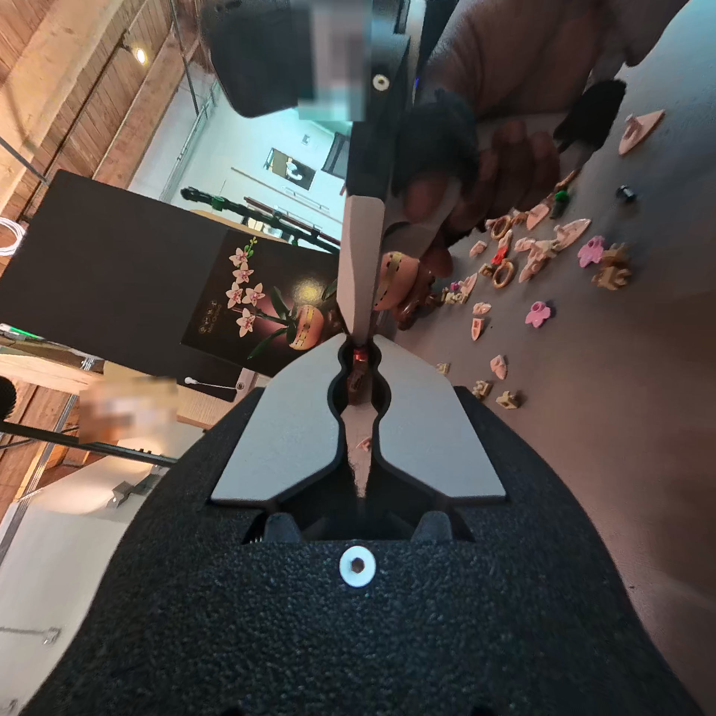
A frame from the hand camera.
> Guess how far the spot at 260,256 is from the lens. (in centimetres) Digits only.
43.7
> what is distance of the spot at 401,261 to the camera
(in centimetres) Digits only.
28.5
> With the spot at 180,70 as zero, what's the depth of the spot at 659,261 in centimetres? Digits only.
-383.9
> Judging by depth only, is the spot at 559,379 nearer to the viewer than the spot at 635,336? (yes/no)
no
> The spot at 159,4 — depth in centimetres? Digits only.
346.3
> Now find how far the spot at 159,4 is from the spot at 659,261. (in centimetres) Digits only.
576.4
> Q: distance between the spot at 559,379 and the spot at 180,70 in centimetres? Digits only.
591.9
